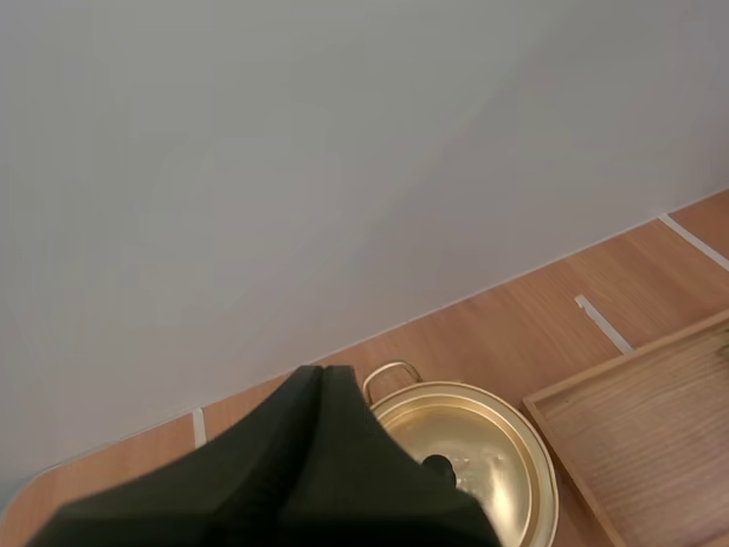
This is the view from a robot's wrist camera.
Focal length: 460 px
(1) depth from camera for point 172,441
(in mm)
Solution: 509 mm
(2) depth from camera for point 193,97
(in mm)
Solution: 287 mm
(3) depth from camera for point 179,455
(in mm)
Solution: 496 mm
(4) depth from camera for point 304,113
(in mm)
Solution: 318 mm
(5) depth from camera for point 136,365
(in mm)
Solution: 446 mm
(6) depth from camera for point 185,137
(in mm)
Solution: 303 mm
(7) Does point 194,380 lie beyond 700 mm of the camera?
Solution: no
